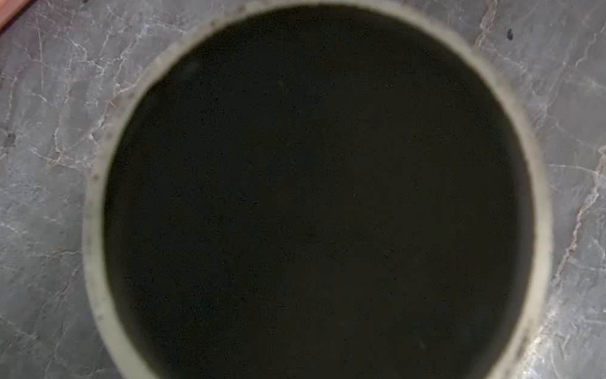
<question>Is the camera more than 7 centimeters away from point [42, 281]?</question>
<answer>Yes</answer>
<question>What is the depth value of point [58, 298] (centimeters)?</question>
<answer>About 16.6 centimeters</answer>
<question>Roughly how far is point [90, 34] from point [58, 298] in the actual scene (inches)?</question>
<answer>About 4.4 inches</answer>
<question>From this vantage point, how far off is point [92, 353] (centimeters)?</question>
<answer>About 15.9 centimeters</answer>
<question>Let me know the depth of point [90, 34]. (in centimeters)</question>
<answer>About 20.0 centimeters</answer>
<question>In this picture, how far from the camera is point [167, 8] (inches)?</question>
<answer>About 7.9 inches</answer>
